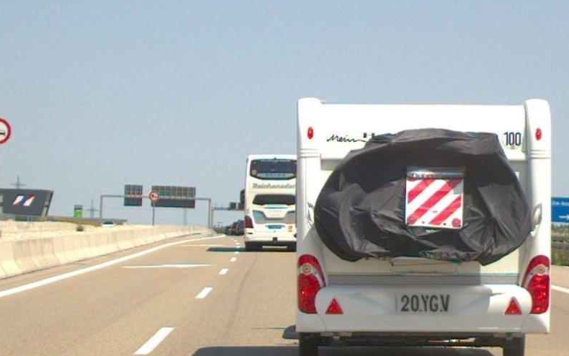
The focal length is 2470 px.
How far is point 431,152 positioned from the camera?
2026 centimetres

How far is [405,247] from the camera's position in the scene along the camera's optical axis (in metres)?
20.1

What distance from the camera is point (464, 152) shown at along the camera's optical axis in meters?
20.3

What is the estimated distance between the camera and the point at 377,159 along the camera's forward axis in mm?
20359

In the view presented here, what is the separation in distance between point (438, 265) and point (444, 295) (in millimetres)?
269

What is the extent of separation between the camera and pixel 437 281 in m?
20.7

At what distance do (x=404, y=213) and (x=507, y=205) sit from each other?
0.85m

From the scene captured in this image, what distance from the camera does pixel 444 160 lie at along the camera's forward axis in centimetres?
2033

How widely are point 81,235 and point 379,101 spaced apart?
51.4 m

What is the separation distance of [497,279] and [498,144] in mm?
1238

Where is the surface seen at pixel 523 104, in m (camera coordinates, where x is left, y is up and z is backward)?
(-2.02, 0.62, -20.90)

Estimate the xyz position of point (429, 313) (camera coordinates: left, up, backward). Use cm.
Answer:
(-122, -113, -2075)

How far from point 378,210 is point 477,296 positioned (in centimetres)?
119

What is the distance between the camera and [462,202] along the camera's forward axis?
66.4 feet

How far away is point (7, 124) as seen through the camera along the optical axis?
67.2 metres

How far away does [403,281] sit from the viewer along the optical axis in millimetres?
20701

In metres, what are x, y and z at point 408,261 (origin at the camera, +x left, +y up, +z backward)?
(-1.01, -0.68, -20.15)
